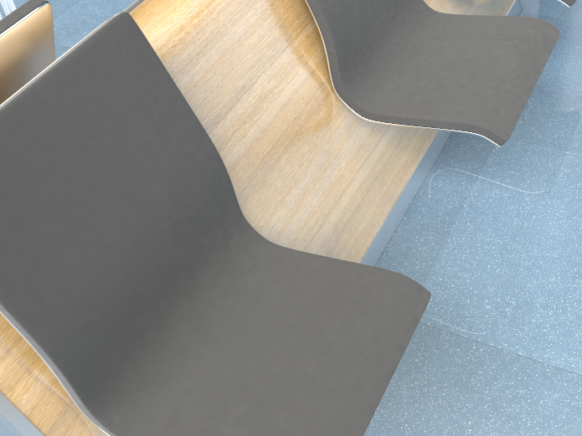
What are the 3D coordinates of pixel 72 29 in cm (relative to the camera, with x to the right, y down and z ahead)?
(-91, -78, 310)

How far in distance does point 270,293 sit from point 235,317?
8 centimetres

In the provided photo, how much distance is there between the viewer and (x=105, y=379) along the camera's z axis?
4.13ft

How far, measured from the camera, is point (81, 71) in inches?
47.1

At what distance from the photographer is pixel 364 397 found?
4.09 ft

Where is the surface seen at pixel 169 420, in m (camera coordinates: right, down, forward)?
(-0.21, 0.34, 1.28)

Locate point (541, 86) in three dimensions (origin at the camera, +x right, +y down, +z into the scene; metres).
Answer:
(0.82, -0.43, 2.41)

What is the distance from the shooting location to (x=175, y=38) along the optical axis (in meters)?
1.44

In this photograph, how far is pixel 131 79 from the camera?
127 cm

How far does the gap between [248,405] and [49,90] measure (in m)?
0.60

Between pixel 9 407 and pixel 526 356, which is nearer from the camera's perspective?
pixel 9 407

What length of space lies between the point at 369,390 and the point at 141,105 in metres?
0.62

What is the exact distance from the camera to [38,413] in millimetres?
1209

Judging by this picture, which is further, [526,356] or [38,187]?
[526,356]

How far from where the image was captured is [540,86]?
7.90 ft

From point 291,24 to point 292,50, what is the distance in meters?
0.06

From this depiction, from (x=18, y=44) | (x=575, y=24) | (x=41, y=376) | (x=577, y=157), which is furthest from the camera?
(x=575, y=24)

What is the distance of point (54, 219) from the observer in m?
1.15

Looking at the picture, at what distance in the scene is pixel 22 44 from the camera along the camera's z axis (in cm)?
134

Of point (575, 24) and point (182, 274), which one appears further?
point (575, 24)

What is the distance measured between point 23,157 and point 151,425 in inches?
19.6

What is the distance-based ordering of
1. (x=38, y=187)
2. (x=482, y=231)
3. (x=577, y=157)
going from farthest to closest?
1. (x=577, y=157)
2. (x=482, y=231)
3. (x=38, y=187)

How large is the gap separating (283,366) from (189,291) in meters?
0.24
